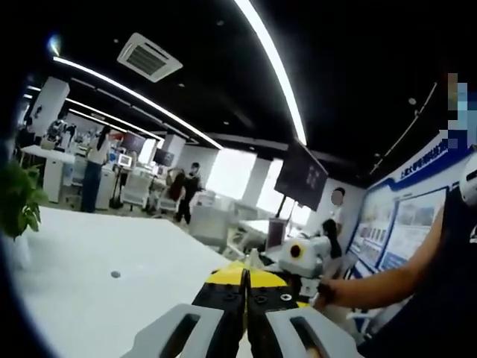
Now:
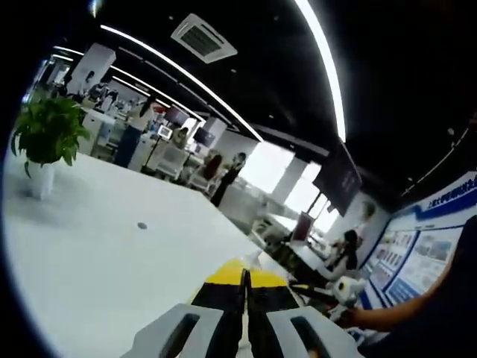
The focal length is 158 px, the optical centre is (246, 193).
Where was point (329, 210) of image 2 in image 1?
[301, 206]
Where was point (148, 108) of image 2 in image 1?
[104, 140]
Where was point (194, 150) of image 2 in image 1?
[156, 172]
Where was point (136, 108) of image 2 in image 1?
[94, 140]
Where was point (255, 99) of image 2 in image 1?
[208, 109]
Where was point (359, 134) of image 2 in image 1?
[318, 123]
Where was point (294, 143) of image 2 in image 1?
[254, 144]
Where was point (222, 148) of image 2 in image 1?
[184, 164]
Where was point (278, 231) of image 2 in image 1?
[255, 236]
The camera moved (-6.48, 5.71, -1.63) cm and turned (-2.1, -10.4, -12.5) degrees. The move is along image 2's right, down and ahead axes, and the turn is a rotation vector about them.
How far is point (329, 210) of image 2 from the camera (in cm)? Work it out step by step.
Match in image 1: (301, 206)
Lens distortion: too large to triangulate
Depth ≈ 172.3 cm
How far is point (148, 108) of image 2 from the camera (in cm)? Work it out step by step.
Match in image 1: (104, 140)
Lens distortion: too large to triangulate
Depth ≈ 200.2 cm
